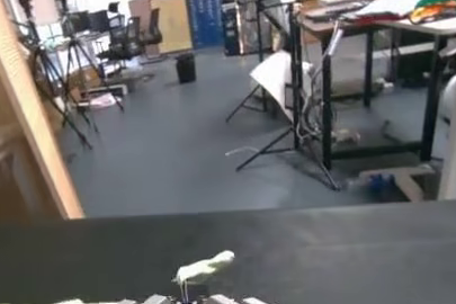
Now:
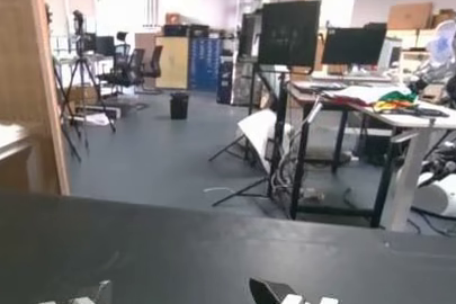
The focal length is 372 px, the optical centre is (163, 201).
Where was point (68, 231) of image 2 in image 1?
[12, 282]
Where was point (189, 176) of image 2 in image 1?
[208, 142]
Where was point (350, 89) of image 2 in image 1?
[375, 4]
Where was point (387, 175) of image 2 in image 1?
[434, 97]
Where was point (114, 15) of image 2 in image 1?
out of view
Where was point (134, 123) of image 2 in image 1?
[143, 96]
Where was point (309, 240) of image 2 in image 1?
[360, 240]
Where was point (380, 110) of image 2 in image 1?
[419, 20]
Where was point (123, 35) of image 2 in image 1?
[115, 6]
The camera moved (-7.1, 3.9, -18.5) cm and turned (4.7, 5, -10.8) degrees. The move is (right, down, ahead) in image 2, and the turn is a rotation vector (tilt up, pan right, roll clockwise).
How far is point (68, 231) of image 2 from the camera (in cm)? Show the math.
Match in image 1: (12, 282)
Lens distortion: small
Without the rotation = (12, 282) rotated by (-4.7, -5, 10.8) degrees = (-47, 284)
Shift in x = -47 − 68 = -115 px
Pixels from centre = -47 − 163 = -210 px
Depth = (focal length × move right − pixels from centre × move ahead) / shift = (372 × (-7.1) − (-210) × (-18.5)) / (-115) = (-2641.2 − 3885) / (-115) = -6526.2 / (-115) = 56.7 cm
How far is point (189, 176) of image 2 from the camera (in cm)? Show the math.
Match in image 1: (208, 142)
Lens distortion: small
Without the rotation = (208, 142) rotated by (-4.7, -5, 10.8) degrees = (182, 179)
Shift in x = 182 − 189 = -7 px, too small to triangulate
Depth by eye ≈ 312.7 cm
